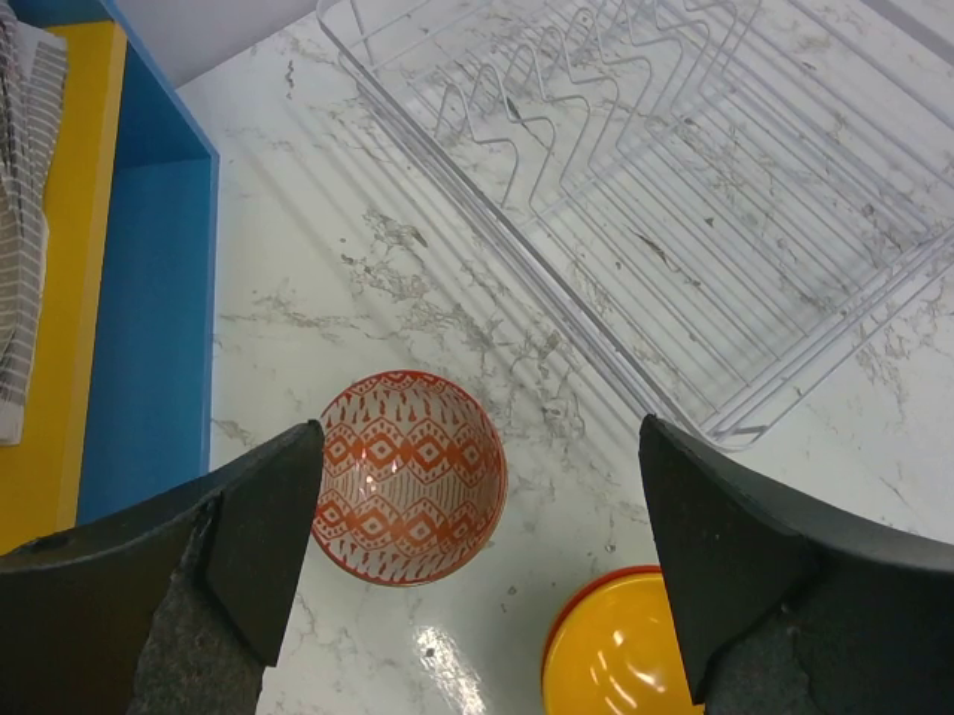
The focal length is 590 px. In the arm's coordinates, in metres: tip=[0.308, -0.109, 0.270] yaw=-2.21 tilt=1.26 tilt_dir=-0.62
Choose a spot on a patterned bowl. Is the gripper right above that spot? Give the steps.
Patterned bowl: at (412, 495)
Spot straight below the gripper: (507, 530)
Error right in the picture ≈ -0.059 m
Error up in the picture ≈ 0.019 m
Picture right, in the arm's axes = (cos(yaw), sin(yaw)) = (cos(-2.21), sin(-2.21)) = (-0.597, -0.803)
Picture up, in the arm's axes = (-sin(yaw), cos(yaw)) = (0.803, -0.597)
Move = error right × picture right + error up × picture up = -0.059 × (-0.597, -0.803) + 0.019 × (0.803, -0.597) = (0.050, 0.036) m
Target = tip + move = (0.308, -0.109) + (0.050, 0.036) = (0.358, -0.073) m
Length of the move = √(0.050² + 0.036²) = 0.062 m
Lined up (within 0.02 m)? 0.062 ≥ 0.02, so no
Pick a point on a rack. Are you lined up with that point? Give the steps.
Rack: at (707, 179)
Spot straight below the gripper: (507, 530)
Error right in the picture ≈ 0.169 m
Error up in the picture ≈ 0.274 m
Picture right, in the arm's axes = (cos(yaw), sin(yaw)) = (cos(-2.21), sin(-2.21)) = (-0.597, -0.803)
Picture up, in the arm's axes = (-sin(yaw), cos(yaw)) = (0.803, -0.597)
Move = error right × picture right + error up × picture up = 0.169 × (-0.597, -0.803) + 0.274 × (0.803, -0.597) = (0.119, -0.299) m
Target = tip + move = (0.308, -0.109) + (0.119, -0.299) = (0.427, -0.408) m
Length of the move = √(0.119² + (-0.299)²) = 0.322 m
Lined up (within 0.02 m)? 0.322 ≥ 0.02, so no
